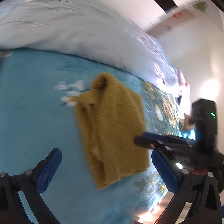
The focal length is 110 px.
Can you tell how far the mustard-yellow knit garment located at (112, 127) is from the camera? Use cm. 25.6 cm
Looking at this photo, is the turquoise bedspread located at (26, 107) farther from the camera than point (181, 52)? nope
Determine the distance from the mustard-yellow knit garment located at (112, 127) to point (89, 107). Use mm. 75 mm
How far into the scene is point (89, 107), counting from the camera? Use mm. 251 mm
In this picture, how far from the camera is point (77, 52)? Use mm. 290 mm
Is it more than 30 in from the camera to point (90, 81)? nope
